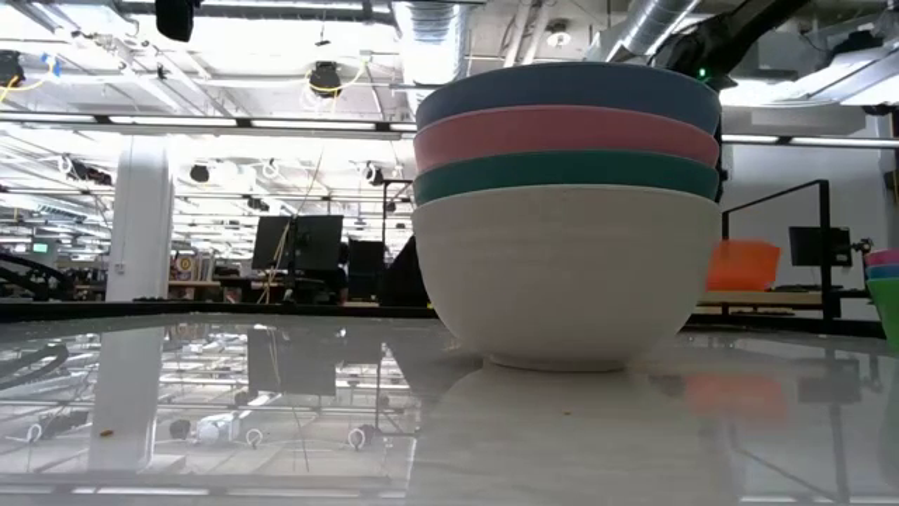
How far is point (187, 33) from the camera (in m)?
0.430
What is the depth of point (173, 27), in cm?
42.4
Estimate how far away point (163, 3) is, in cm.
41.2
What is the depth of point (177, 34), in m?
0.428
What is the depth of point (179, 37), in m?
0.432
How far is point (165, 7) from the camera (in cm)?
41.3
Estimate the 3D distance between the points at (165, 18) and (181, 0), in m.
0.024
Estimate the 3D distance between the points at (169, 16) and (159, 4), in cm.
1.2
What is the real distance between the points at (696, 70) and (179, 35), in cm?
61.6
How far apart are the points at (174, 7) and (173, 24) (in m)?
0.015
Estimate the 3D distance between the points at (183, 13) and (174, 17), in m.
0.009
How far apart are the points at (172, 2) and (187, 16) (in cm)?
1.5
